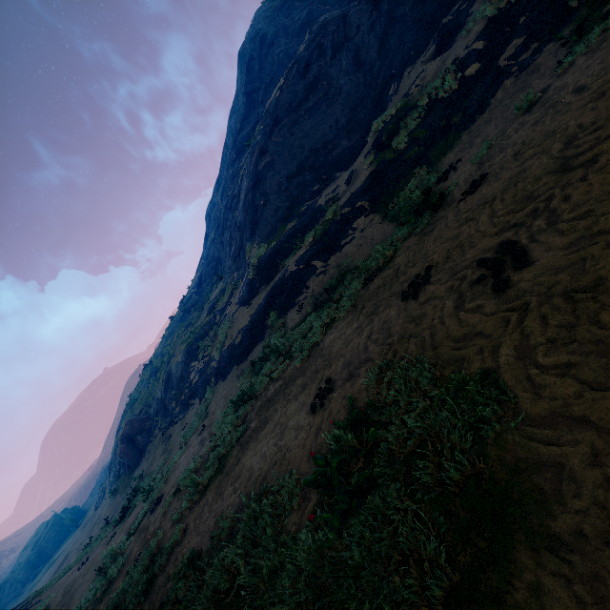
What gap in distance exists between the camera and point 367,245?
34.6 feet

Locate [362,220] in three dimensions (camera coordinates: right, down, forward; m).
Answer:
(2.22, -3.24, 11.73)

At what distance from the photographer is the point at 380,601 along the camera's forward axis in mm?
2143

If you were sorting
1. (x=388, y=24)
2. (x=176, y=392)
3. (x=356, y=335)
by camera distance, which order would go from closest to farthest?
(x=356, y=335), (x=388, y=24), (x=176, y=392)

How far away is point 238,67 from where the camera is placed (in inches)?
1380

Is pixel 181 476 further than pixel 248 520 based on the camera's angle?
Yes

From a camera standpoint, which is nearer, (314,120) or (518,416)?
(518,416)

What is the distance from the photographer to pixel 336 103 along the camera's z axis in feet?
60.4

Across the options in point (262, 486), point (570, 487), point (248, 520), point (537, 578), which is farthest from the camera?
point (262, 486)

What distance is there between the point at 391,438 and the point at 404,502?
0.65 meters

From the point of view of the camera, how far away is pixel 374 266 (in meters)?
8.55

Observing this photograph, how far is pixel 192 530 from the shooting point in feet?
20.6

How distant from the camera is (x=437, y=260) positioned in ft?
17.8

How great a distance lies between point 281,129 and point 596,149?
65.2ft

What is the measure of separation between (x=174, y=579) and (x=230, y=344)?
1225 centimetres

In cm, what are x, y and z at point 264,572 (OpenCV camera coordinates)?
(-43, 283, 322)

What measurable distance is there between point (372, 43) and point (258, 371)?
1869 cm

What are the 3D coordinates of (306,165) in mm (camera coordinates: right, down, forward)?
(87, -8491, 18547)

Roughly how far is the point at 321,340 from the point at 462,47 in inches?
462

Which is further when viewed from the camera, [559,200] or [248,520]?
[248,520]

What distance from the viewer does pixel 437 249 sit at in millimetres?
5801

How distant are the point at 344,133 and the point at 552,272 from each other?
18031mm

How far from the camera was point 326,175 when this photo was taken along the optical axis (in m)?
17.2
